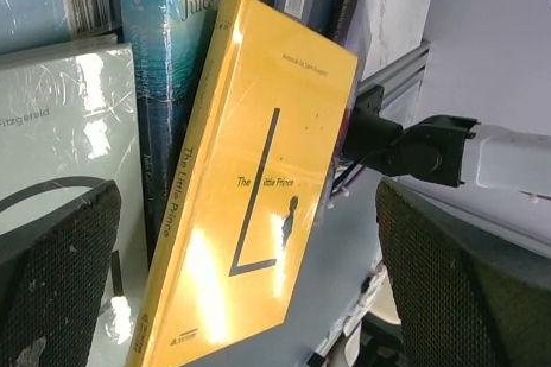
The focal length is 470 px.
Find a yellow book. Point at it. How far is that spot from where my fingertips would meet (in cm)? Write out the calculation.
Where the fingertips would meet: at (245, 186), depth ≈ 14.9 cm
Yellow book: at (276, 81), depth ≈ 27.4 cm
Forward = object depth − fingertip depth = 27.4 − 14.9 = 12.5 cm
Right of the fingertips ≈ 1.7 cm
Down from the fingertips ≈ -4.6 cm
Total distance = √(forward² + right² + down²) = √(12.5² + 1.7² + (-4.6)²) = 13.4 cm
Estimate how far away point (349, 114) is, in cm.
49.8
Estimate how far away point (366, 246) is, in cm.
88.0
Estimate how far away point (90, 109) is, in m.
0.217
